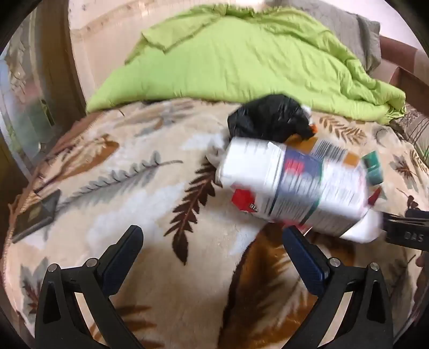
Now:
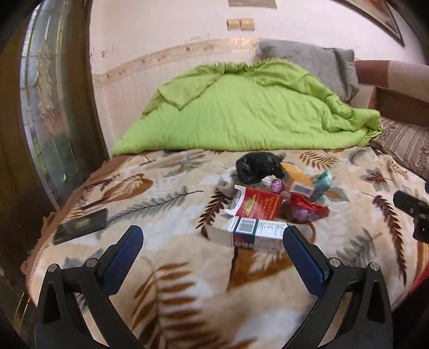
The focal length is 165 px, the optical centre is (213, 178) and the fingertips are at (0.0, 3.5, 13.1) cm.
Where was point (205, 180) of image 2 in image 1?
[189, 143]
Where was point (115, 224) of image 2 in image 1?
[62, 216]
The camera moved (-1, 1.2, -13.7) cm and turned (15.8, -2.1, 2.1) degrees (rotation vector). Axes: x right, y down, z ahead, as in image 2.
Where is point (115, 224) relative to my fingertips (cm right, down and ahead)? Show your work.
In image 1: (62, 216)
Lens distortion: too large to triangulate
Estimated depth ~ 28.3 cm
Right of the camera ~ -20.0 cm
Down from the camera ~ 9.3 cm
From the fingertips = (right, down, depth) - fingertips = (-20.0, 9.3, 28.3) - (0.0, 3.5, 13.1) = (-20.0, 5.8, 15.2) cm
Between the fingers? no
